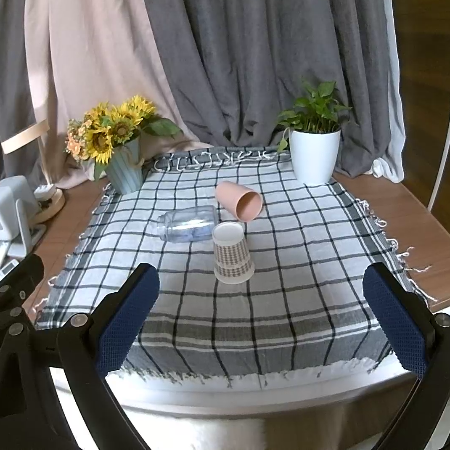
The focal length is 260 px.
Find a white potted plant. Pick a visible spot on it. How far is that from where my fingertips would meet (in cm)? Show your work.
Where the fingertips would meet: at (262, 263), depth ≈ 12.9 cm
White potted plant: at (311, 124), depth ≈ 64.2 cm
Forward = object depth - fingertip depth = 64.2 - 12.9 = 51.3 cm
Right of the fingertips ≈ 13.0 cm
Down from the fingertips ≈ -21.1 cm
Total distance = sqrt(forward^2 + right^2 + down^2) = sqrt(51.3^2 + 13.0^2 + (-21.1)^2) = 57.0 cm
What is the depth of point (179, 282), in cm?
43.0
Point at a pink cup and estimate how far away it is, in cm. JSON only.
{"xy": [232, 198], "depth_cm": 55.6}
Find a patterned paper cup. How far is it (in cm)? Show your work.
Position in the image: (234, 266)
Opposite edges: (214, 253), (249, 252)
Size in the image = sqrt((249 - 214)^2 + (253 - 252)^2) = 35 px
True size ≈ 5.7 cm
Depth = focal length * true size / size in the image = 260 * 5.7 / 35 = 42.3 cm
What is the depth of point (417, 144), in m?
0.595
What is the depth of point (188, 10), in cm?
57.1
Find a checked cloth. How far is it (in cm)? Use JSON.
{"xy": [302, 312], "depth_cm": 36.9}
